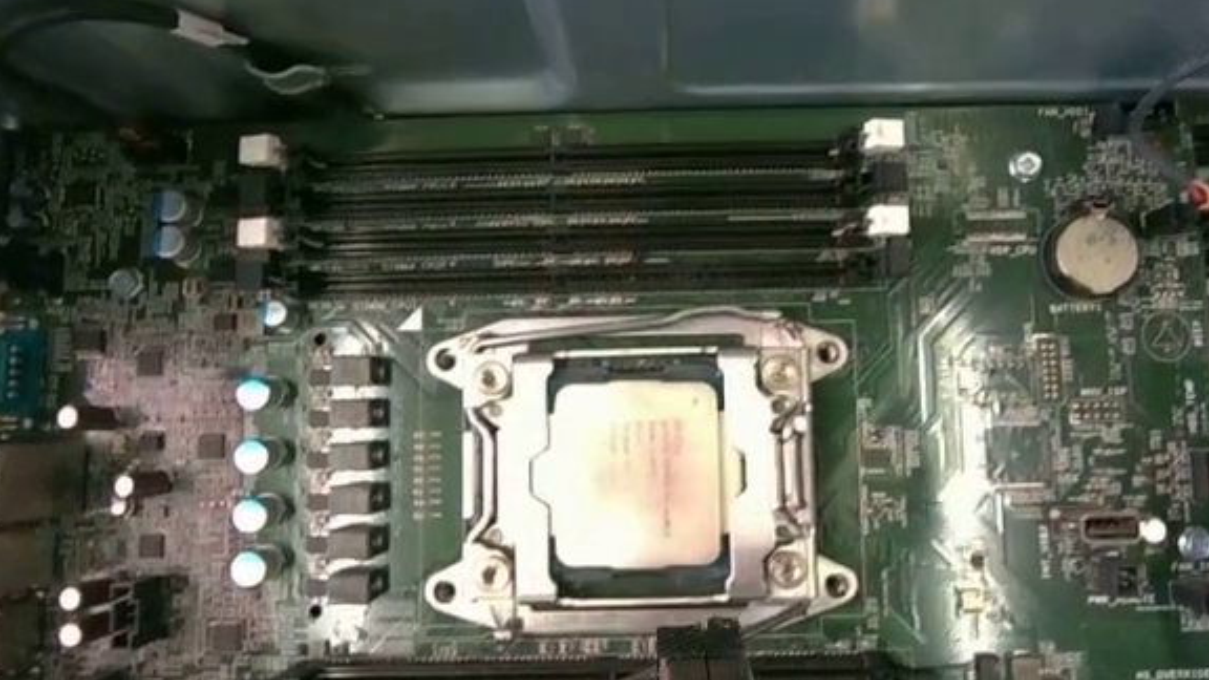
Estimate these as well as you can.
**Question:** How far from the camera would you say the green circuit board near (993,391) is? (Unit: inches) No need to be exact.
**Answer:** 8 in

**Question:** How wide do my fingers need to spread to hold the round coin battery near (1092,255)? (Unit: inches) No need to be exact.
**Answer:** 1 in

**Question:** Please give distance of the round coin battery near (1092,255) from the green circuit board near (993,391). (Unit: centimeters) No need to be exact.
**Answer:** 4 cm

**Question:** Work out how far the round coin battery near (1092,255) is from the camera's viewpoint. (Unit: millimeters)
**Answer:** 201 mm

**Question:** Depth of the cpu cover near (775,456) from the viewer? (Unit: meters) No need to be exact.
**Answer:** 0.20 m

